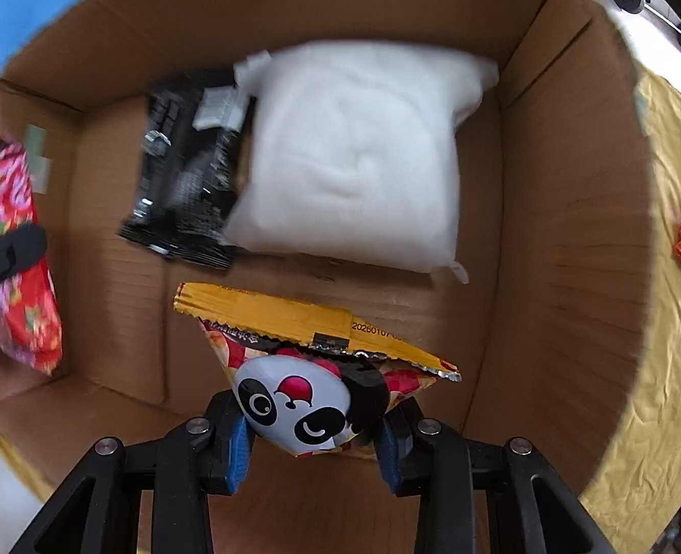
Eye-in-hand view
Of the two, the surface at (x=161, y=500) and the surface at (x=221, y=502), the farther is the surface at (x=221, y=502).
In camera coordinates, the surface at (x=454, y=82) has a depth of 4.3 in.
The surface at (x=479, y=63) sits 4.4 in from the camera.
